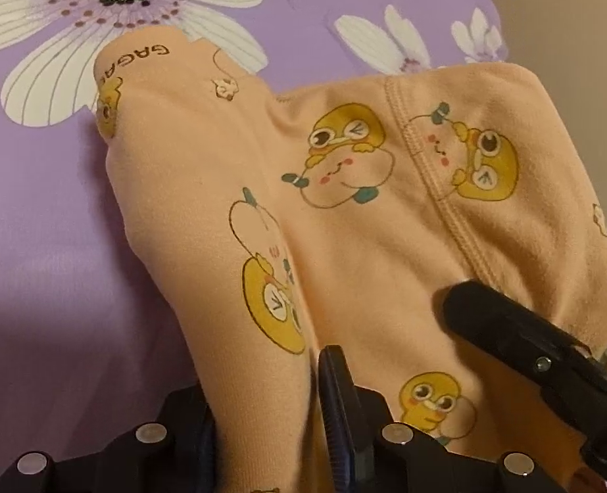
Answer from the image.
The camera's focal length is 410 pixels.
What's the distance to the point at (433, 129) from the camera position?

16.1 cm

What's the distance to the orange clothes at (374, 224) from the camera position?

15.4 cm

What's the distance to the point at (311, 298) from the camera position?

14.6 cm

